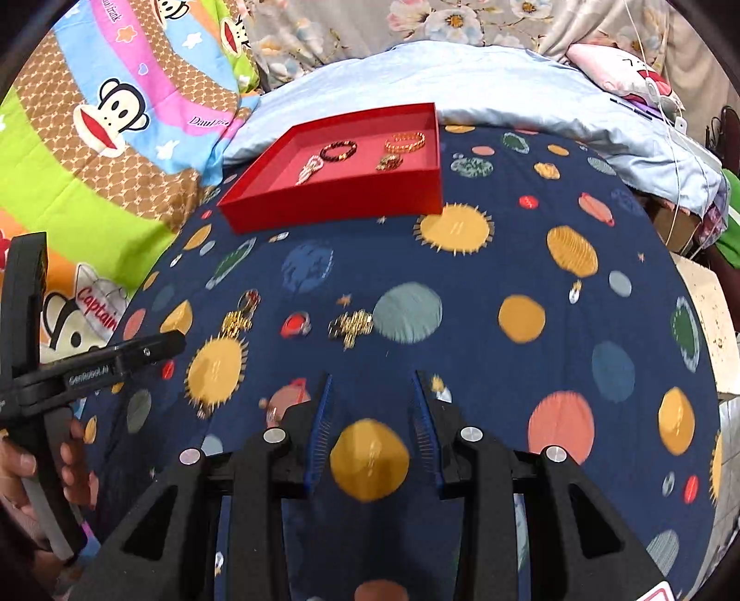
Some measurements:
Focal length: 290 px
> Judge whether the red tray near (333, 197) lies more than 10 centimetres away from the camera. Return a boolean.
True
> Taking 110 centimetres as the threshold, is pixel (453, 84) beyond it from the camera? Return a boolean.
False
> Which has the larger depth value, pixel (341, 186) or pixel (147, 173)?
pixel (147, 173)
> From the camera's viewpoint, is pixel (327, 68) closer in than pixel (594, 188)? Return a boolean.
False
> Please report the distance between the lens and pixel (249, 199). (Unit: centimetres) No need to be exact.
26
> Give me the depth of pixel (510, 201). (Unit: centimetres) No need to be exact.
24
